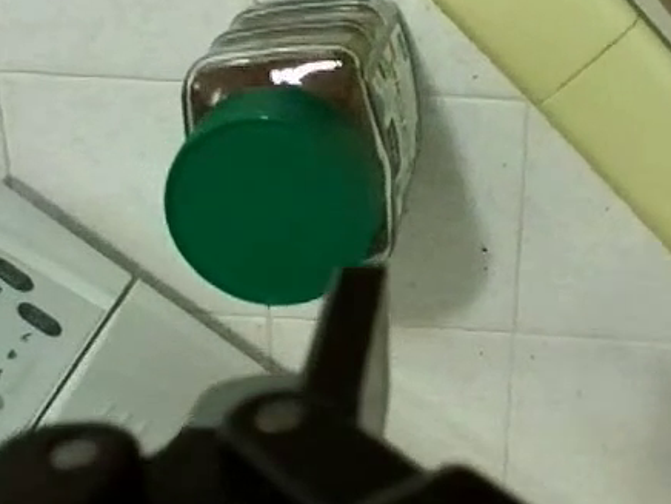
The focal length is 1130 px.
- Find the depth of the surface at x=665, y=247. In centimeters, please.
= 45.5
- What's the depth of the surface at x=611, y=396 in this frame in centimeters?
= 49.5
- how far away is the surface at x=88, y=259 from the surface at x=145, y=393
In centimeters, please.
= 6.8
- Estimate the camera's range to the surface at x=145, y=393. In centimeters, please.
= 43.4
